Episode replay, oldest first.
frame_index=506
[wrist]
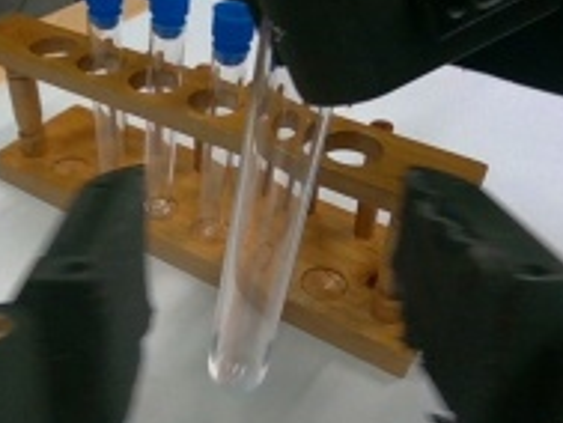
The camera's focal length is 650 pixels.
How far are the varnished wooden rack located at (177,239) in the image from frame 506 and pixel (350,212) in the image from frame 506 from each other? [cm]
8.5cm
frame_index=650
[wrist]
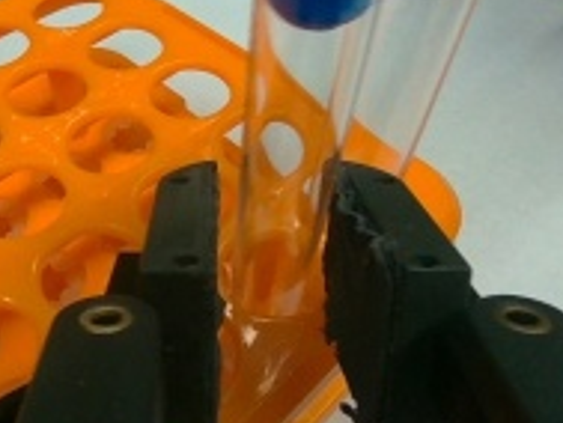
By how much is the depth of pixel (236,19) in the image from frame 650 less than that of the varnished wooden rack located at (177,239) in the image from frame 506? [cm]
5.8cm
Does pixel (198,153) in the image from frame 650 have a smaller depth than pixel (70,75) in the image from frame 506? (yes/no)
Yes
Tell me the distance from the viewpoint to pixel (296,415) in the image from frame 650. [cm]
9.1cm
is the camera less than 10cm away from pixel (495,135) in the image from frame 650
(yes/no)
No
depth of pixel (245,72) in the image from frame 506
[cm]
24.9cm
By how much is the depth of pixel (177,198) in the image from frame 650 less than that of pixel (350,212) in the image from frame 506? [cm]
22.9cm
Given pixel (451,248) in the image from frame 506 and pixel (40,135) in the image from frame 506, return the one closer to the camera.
Pixel (451,248) in the image from frame 506
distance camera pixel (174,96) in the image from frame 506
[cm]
26.0cm
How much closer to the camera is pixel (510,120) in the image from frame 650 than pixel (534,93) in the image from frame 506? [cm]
23.0cm
